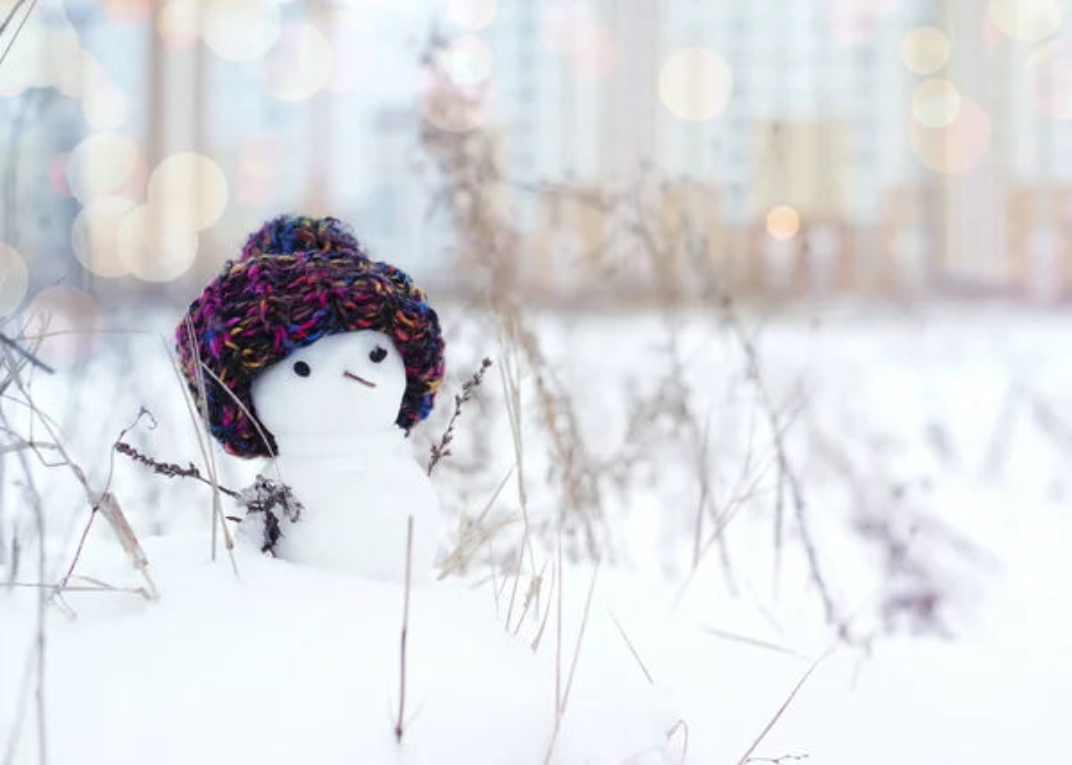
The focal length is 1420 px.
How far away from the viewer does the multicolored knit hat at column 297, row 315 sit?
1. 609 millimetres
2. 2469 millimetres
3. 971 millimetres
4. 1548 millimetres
3

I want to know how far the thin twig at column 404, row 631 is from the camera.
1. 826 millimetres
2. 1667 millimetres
1

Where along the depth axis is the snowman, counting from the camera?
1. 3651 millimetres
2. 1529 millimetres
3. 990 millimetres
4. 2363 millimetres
3

